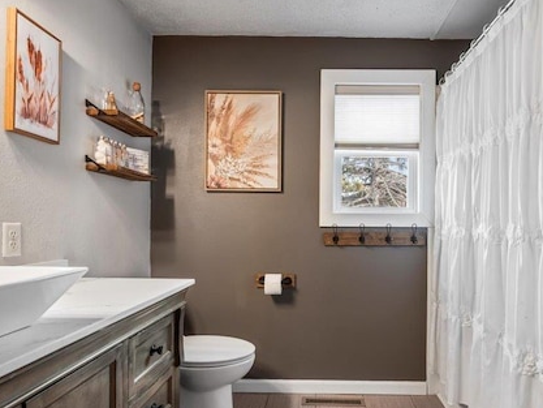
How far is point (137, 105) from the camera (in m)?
2.525
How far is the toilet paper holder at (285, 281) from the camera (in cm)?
288.5
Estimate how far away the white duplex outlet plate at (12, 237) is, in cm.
159.5
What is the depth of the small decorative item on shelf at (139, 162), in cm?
252.5
